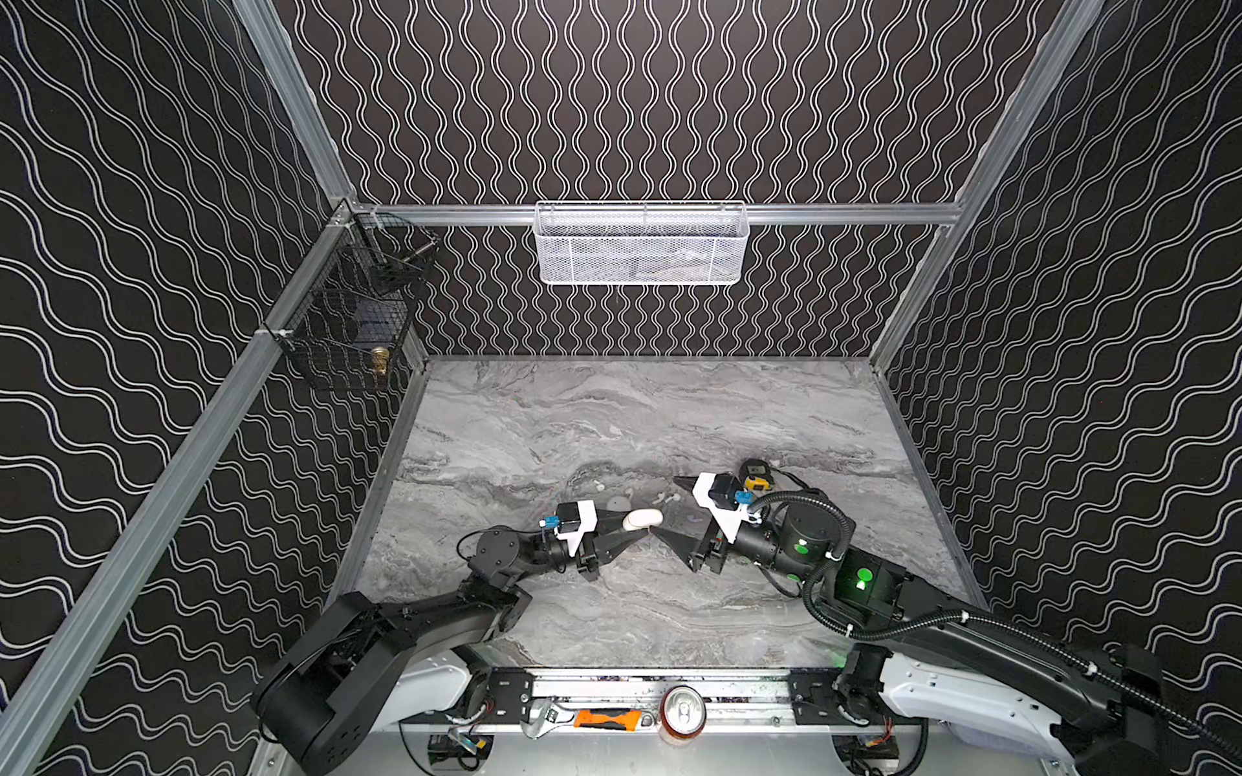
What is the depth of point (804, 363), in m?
1.222
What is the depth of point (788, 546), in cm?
53.4
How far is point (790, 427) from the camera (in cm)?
110.2
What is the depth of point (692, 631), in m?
0.829
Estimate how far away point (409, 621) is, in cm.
49.3
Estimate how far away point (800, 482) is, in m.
1.006
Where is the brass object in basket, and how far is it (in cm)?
(378, 354), 83.9 cm
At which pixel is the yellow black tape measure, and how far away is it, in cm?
(757, 474), 99.7 cm
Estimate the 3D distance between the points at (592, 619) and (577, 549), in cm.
26.6
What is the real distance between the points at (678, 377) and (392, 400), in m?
0.689
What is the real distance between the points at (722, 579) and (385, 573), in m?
0.621
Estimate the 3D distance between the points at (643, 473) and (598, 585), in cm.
25.0
